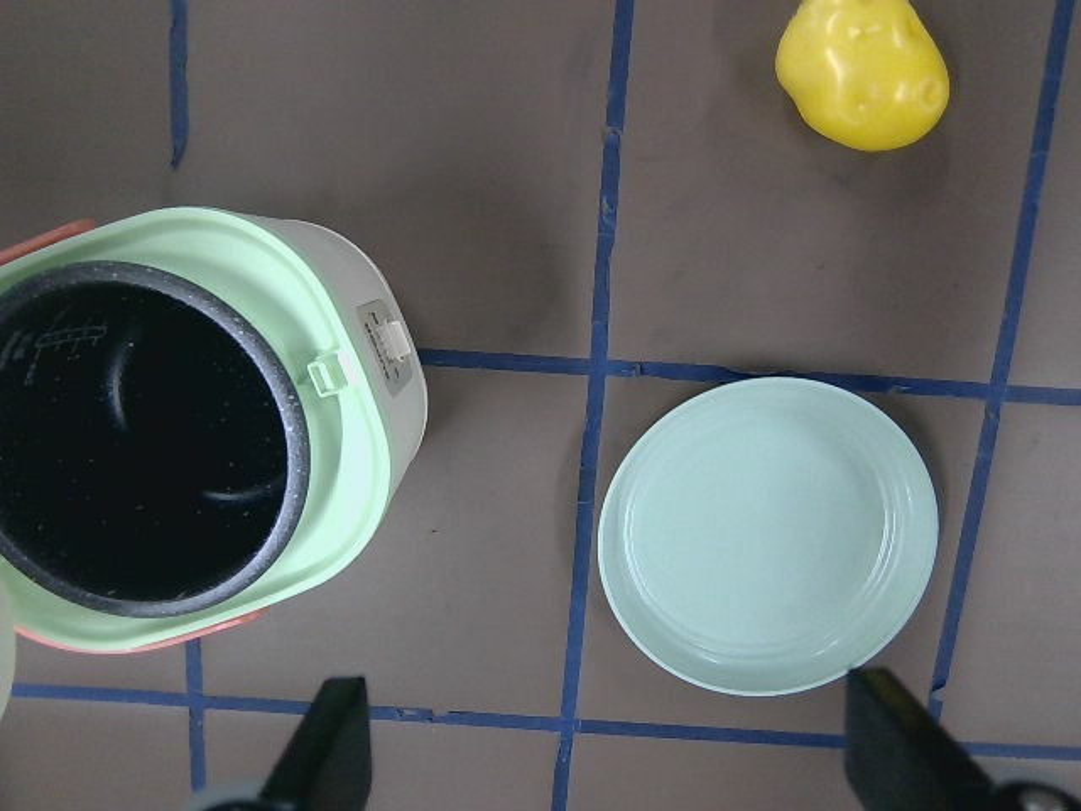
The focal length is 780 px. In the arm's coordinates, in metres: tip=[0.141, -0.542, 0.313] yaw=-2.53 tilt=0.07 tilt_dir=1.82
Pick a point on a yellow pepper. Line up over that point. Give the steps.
Yellow pepper: pixel (862, 68)
Where the gripper would land: (577, 419)
Gap right in the image ≈ 0.143 m
Gap up in the image ≈ 0.187 m
Image right, in the arm's axes = (cos(yaw), sin(yaw)) = (cos(-2.53), sin(-2.53)) = (-0.819, -0.574)
Image up, in the arm's axes = (-sin(yaw), cos(yaw)) = (0.574, -0.819)
Move = gap right × image right + gap up × image up = 0.143 × (-0.819, -0.574) + 0.187 × (0.574, -0.819) = (-0.010, -0.235) m
Goal = tip + move = (0.141, -0.542) + (-0.010, -0.235) = (0.131, -0.777) m
Distance to move = √((-0.010)² + (-0.235)²) = 0.235 m
Lined up before moving (within 0.02 m)? 0.235 ≥ 0.02, so no
